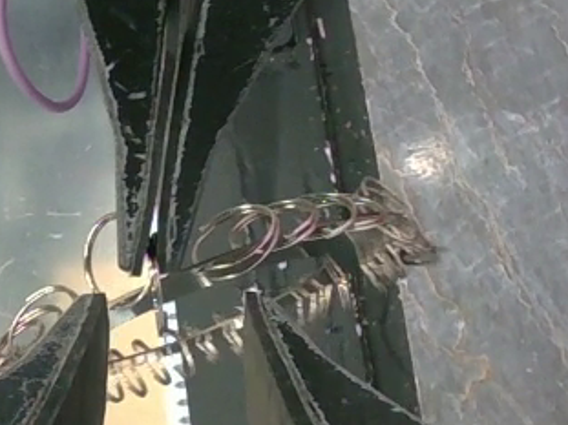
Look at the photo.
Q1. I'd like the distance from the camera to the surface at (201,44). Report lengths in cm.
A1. Depth: 12.3 centimeters.

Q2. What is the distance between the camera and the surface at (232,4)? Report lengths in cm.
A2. Close to 11.8 centimeters.

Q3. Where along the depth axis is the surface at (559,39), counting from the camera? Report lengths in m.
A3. 0.501 meters.

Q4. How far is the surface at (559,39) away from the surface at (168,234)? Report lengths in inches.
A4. Estimated: 16.0 inches.

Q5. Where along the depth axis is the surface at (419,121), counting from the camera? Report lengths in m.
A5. Depth: 0.505 meters.

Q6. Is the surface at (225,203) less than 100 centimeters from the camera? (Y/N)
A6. Y.

